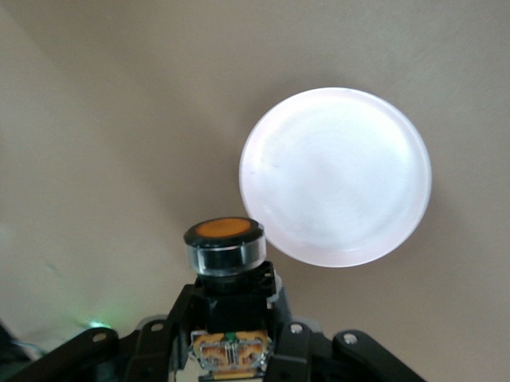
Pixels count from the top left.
Edge to edge, the orange switch spans 3.4 cm.
Going straight from the pink plate seen at column 338, row 175 to the orange switch seen at column 225, row 255 covers 21.8 cm.
